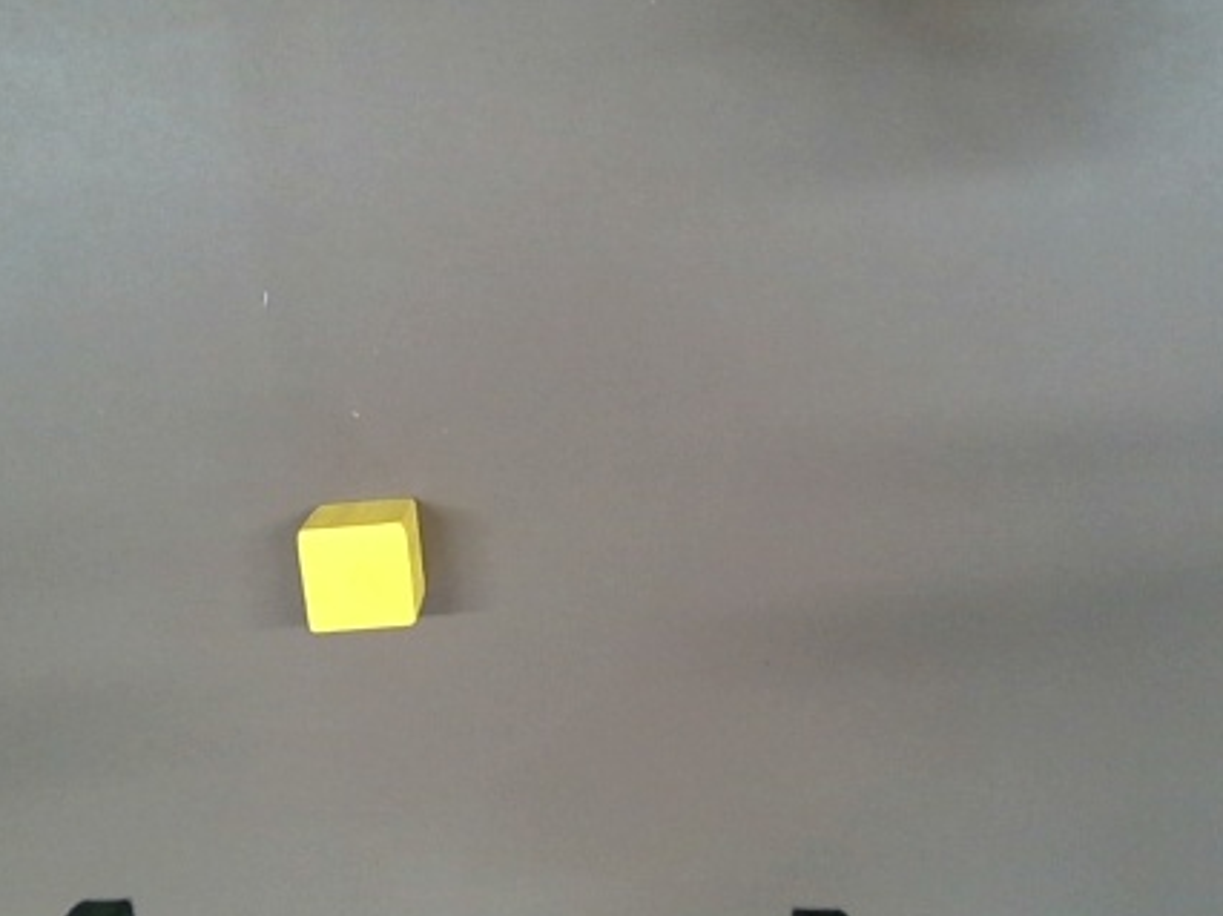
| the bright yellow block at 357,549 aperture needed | 5.3 cm |
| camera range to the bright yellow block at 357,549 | 49.5 cm |
